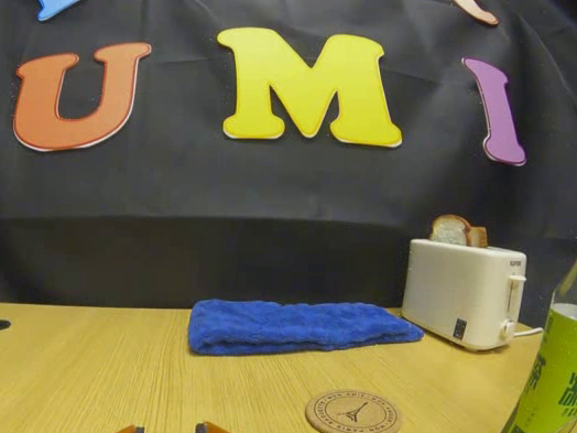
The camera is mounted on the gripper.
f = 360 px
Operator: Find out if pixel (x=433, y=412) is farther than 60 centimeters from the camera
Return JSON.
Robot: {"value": false}
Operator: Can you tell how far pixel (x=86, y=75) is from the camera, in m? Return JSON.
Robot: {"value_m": 0.605}
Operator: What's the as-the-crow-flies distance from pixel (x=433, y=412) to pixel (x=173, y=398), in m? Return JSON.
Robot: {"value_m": 0.252}
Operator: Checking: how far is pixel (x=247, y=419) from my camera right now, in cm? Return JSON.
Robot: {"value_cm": 24.4}
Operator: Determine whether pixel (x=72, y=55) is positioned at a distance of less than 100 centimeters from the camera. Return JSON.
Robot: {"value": true}
